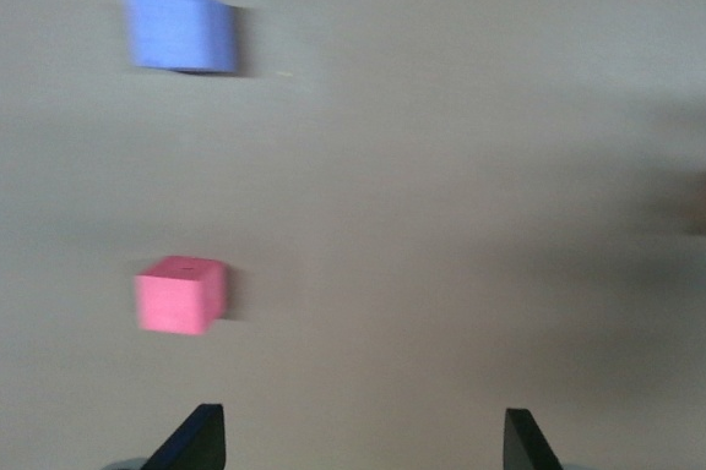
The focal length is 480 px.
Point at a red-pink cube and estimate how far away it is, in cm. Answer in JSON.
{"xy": [179, 293], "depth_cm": 46.0}
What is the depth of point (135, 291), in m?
0.527
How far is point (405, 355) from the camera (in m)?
0.537
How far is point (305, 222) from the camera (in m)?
0.493
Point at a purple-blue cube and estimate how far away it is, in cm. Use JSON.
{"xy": [183, 32], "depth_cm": 38.6}
